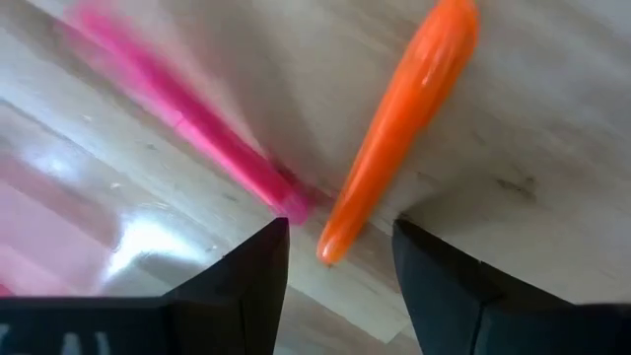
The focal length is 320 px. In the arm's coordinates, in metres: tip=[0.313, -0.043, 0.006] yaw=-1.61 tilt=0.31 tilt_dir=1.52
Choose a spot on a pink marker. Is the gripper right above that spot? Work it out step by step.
Pink marker: pixel (116, 55)
Where the gripper would land: (347, 236)
Gap right in the picture ≈ -0.082 m
Gap up in the picture ≈ 0.059 m
Picture right, in the arm's axes = (cos(yaw), sin(yaw)) = (cos(-1.61), sin(-1.61)) = (-0.039, -0.999)
Picture up, in the arm's axes = (-sin(yaw), cos(yaw)) = (0.999, -0.039)
Move = gap right × picture right + gap up × picture up = -0.082 × (-0.039, -0.999) + 0.059 × (0.999, -0.039) = (0.062, 0.080) m
New position = tip + move = (0.313, -0.043) + (0.062, 0.080) = (0.375, 0.037) m
Distance to move = √(0.062² + 0.080²) = 0.101 m
Lined up (within 0.02 m)? 0.101 ≥ 0.02, so no
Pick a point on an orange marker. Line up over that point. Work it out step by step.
Orange marker: pixel (439, 50)
Where the gripper would land: (347, 236)
Gap right in the picture ≈ 0.023 m
Gap up in the picture ≈ 0.059 m
Picture right, in the arm's axes = (cos(yaw), sin(yaw)) = (cos(-1.61), sin(-1.61)) = (-0.039, -0.999)
Picture up, in the arm's axes = (-sin(yaw), cos(yaw)) = (0.999, -0.039)
Move = gap right × picture right + gap up × picture up = 0.023 × (-0.039, -0.999) + 0.059 × (0.999, -0.039) = (0.058, -0.025) m
New position = tip + move = (0.313, -0.043) + (0.058, -0.025) = (0.371, -0.068) m
Distance to move = √(0.058² + (-0.025)²) = 0.063 m
Lined up before moving (within 0.02 m)? 0.063 ≥ 0.02, so no
